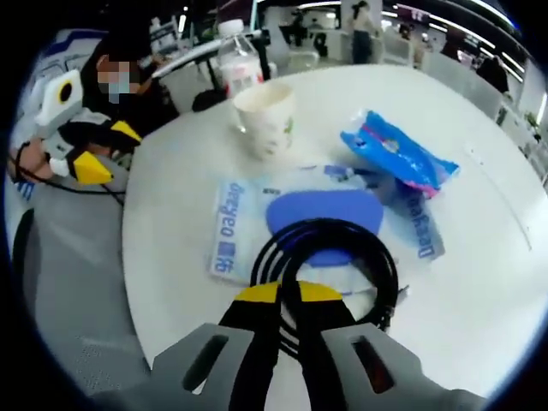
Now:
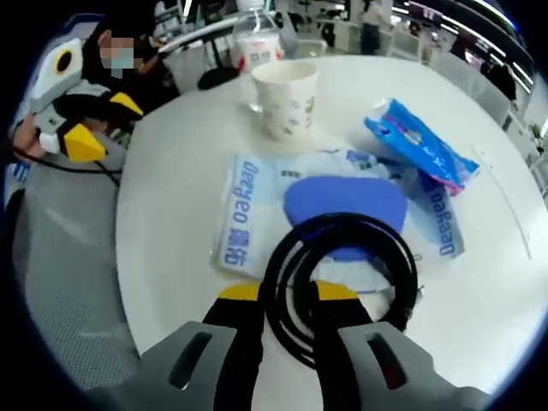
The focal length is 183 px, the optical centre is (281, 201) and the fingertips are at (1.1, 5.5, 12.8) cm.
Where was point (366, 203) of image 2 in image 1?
[342, 212]
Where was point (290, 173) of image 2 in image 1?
[271, 190]
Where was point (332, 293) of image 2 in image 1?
[314, 294]
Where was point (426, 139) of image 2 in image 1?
[404, 146]
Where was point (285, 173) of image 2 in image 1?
[267, 191]
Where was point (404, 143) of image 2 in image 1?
[381, 152]
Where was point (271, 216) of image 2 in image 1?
[254, 229]
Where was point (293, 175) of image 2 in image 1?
[274, 192]
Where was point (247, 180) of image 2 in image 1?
[232, 199]
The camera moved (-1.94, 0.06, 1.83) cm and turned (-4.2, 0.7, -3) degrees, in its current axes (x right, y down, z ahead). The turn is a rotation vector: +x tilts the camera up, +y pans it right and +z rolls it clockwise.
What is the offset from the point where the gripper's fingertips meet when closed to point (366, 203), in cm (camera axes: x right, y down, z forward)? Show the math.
In image 1: (342, 212)
Lens distortion: too large to triangulate
Estimated depth: about 14.1 cm
Right of the camera: about 7.0 cm
Down from the camera: about 0.2 cm
Offset = (right, down, depth) - fingertips = (7.0, 0.2, 14.1) - (1.1, 5.5, 12.8) = (5.9, -5.3, 1.3) cm
Between the fingers? no
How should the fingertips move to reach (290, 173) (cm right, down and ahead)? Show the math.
In image 1: (271, 190)
Lens distortion: small
With the camera's turn undone = (271, 190) rotated by (4.2, -0.7, 3) degrees = (270, 176)
Parallax in x = 270 - 290 = -20 px
Pixels from centre = 270 - 281 = -11 px
Depth = (focal length * move right - pixels from centre * move ahead) / parallax = (183 * (-1.94) - (-11) * 1.83) / (-20) = (-355.02 - (-20.13)) / (-20) = -334.89 / (-20) = 16.7 cm
Right of the camera = (x - centre x) * depth / focal length = (290 - 281) * 16.7 / 183 = 0.8 cm
Down from the camera = (y - centre y) * depth / focal length = (173 - 201) * 16.7 / 183 = -2.6 cm
Offset = (right, down, depth) - fingertips = (0.8, -2.6, 16.7) - (1.1, 5.5, 12.8) = (-0.3, -8.1, 3.9) cm
Between the fingers? no
